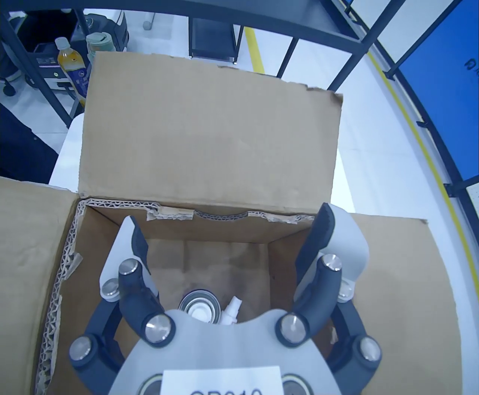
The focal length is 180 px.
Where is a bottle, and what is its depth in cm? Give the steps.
Location: (70, 61)
Endpoints: (65, 75), (84, 64)
Apparent span = sqrt((84 - 65)^2 + (75 - 64)^2) = 22 px
Real span: about 5.3 cm
Distance = focal length * real span / apparent span = 180 * 5.3 / 22 = 43.4 cm
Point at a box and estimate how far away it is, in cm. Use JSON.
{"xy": [220, 161], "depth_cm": 16.1}
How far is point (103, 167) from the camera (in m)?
0.145
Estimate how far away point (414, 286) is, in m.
0.169
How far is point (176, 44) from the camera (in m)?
1.326
